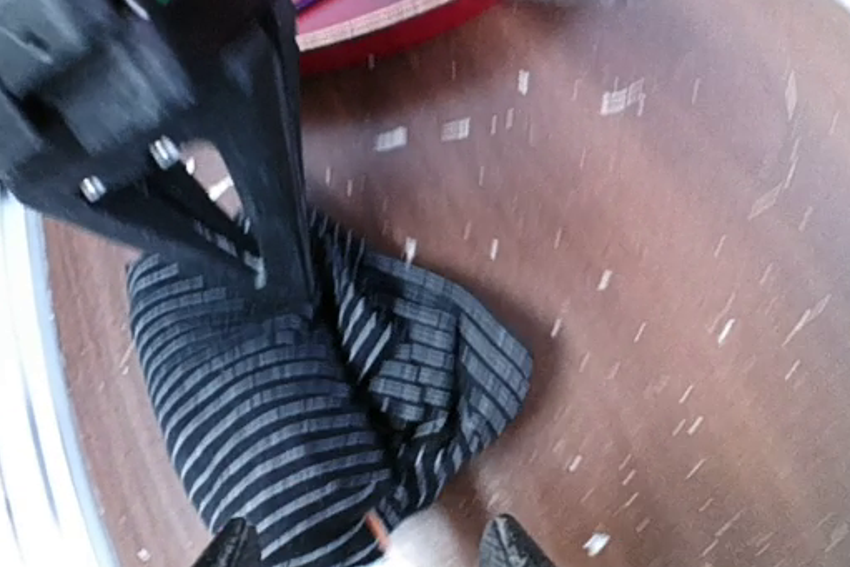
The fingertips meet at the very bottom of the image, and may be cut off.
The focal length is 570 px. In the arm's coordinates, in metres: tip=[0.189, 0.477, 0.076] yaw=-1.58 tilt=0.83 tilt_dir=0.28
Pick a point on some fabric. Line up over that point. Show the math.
Fabric: pixel (306, 424)
Where the gripper would land: (435, 513)
Error right in the image: about -0.023 m
Error up in the image: about 0.025 m
Image right, in the arm's axes = (cos(yaw), sin(yaw)) = (cos(-1.58), sin(-1.58)) = (-0.009, -1.000)
Image up, in the arm's axes = (-sin(yaw), cos(yaw)) = (1.000, -0.009)
Move = error right * image right + error up * image up = -0.023 * (-0.009, -1.000) + 0.025 * (1.000, -0.009) = (0.025, 0.023) m
New position = tip + move = (0.189, 0.477) + (0.025, 0.023) = (0.214, 0.500) m
Distance to move = sqrt(0.025^2 + 0.023^2) = 0.034 m
Lined up to begin with (within 0.02 m)? 0.034 >= 0.02, so no
